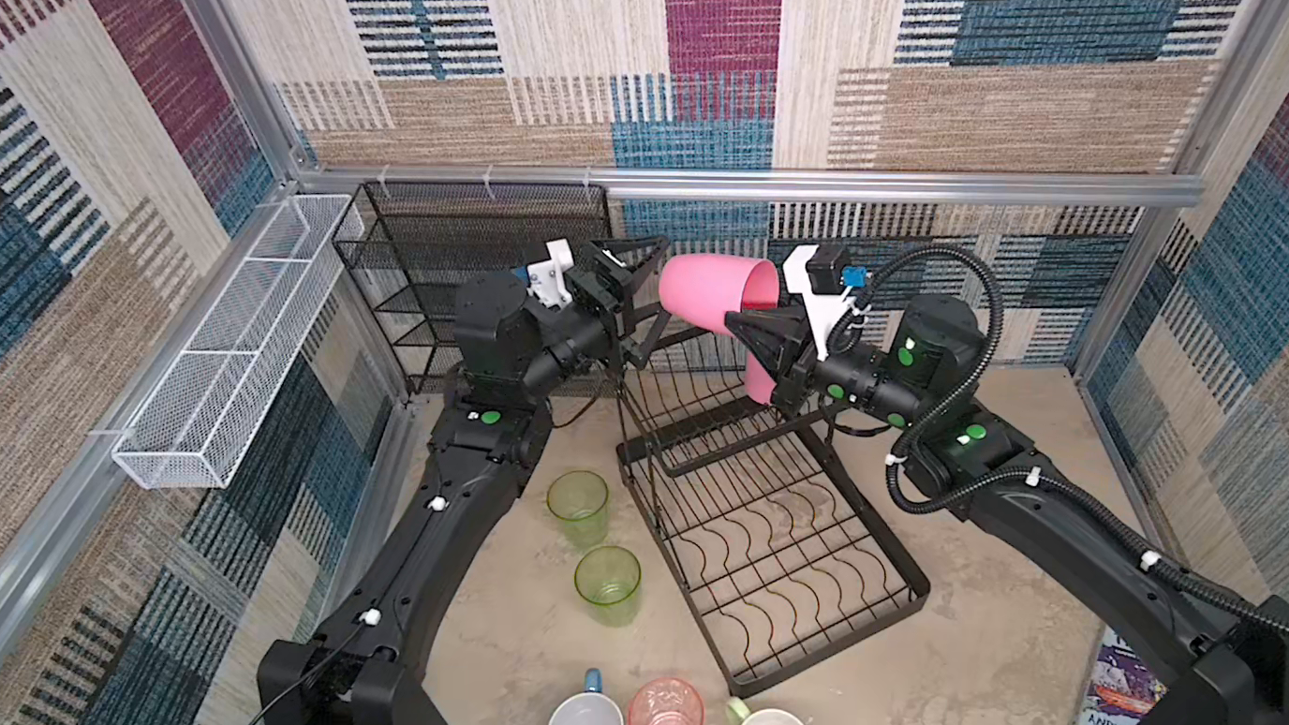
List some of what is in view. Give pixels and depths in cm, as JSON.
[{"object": "pink translucent glass cup", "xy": [666, 714], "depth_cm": 86.2}, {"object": "white wire mesh basket", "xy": [214, 386], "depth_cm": 75.1}]
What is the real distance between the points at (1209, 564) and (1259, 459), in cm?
17.2
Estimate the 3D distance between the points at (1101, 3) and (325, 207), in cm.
100.1
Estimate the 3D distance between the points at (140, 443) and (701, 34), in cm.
72.8
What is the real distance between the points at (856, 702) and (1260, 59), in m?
0.911
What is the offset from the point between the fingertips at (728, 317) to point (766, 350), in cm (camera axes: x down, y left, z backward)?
3.2, -3.6, 0.1
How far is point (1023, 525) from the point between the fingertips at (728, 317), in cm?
31.6
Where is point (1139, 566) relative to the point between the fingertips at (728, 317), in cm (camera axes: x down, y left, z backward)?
20.3, -27.6, 18.9
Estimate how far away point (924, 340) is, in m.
0.535
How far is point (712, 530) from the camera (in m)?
1.015
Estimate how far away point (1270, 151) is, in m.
0.846
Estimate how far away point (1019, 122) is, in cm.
93.7
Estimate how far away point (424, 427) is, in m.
1.181
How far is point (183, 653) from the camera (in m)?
0.758
